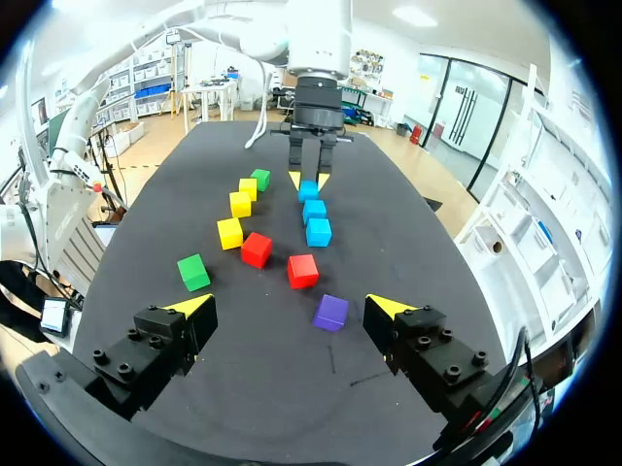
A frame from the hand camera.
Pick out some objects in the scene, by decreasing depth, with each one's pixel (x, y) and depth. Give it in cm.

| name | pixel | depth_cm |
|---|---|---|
| red fire extinguisher | [417, 132] | 363.3 |
| white table | [226, 90] | 199.0 |
| green cube | [262, 176] | 37.1 |
| yellow cube | [249, 185] | 34.0 |
| yellow cube | [240, 202] | 30.7 |
| yellow cube | [230, 232] | 26.0 |
| red cube | [257, 249] | 24.8 |
| red cube | [302, 272] | 23.3 |
| green cube | [193, 274] | 20.6 |
| purple cube | [331, 312] | 20.1 |

